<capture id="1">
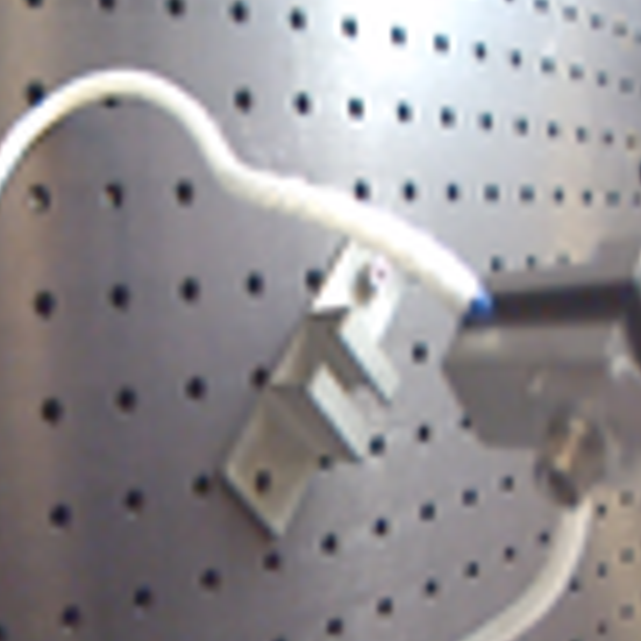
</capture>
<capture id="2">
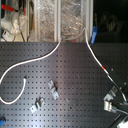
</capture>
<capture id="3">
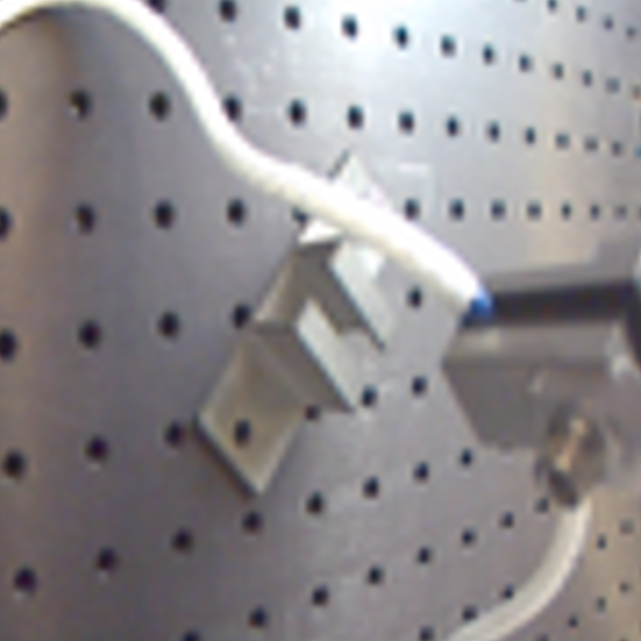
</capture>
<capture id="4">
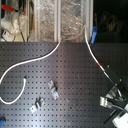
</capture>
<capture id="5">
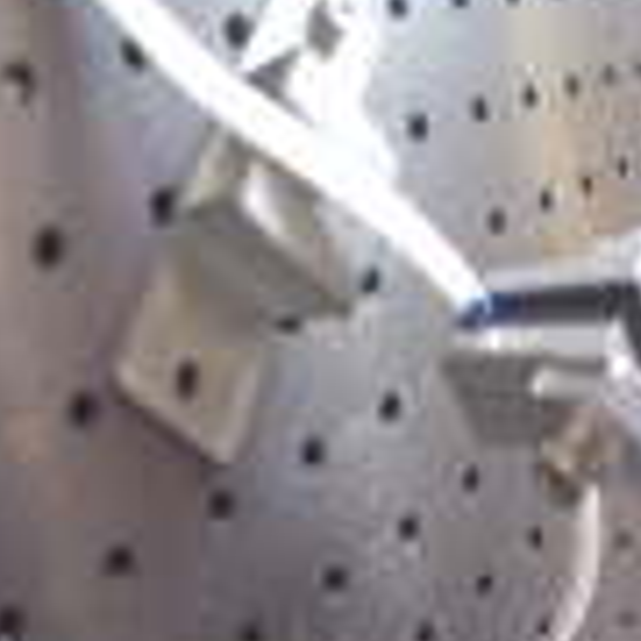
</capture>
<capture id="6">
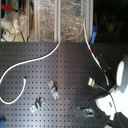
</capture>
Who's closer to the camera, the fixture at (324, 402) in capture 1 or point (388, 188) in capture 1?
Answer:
The fixture at (324, 402) in capture 1.
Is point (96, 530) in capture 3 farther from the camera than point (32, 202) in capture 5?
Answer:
Yep.
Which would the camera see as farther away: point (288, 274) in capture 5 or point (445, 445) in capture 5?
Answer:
Point (445, 445) in capture 5.
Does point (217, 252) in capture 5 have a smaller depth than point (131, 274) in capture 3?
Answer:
Yep.
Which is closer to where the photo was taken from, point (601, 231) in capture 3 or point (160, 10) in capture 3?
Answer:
Point (160, 10) in capture 3.
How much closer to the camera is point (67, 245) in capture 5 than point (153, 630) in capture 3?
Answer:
7.5 centimetres.
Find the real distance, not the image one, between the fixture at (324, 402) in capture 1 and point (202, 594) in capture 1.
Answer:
6.3 centimetres.
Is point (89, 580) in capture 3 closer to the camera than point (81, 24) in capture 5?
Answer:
Nope.
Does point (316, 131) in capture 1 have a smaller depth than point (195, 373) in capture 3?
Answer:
Nope.
